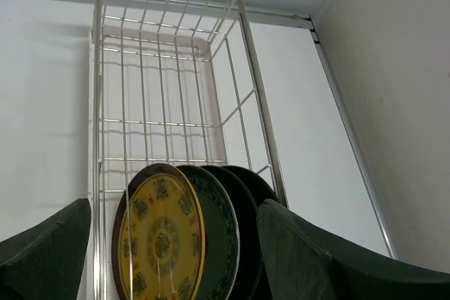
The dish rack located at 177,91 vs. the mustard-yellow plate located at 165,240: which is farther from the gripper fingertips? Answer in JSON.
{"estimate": "dish rack"}

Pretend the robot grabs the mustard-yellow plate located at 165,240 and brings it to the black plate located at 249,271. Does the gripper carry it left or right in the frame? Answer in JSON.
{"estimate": "right"}

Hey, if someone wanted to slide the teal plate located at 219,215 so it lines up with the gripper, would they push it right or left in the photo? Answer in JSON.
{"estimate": "left"}

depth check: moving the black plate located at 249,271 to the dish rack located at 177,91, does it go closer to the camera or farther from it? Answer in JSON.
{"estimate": "farther"}

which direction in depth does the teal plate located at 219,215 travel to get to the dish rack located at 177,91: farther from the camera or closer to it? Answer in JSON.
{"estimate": "farther"}

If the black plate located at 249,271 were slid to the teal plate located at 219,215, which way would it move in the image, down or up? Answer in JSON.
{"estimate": "up"}

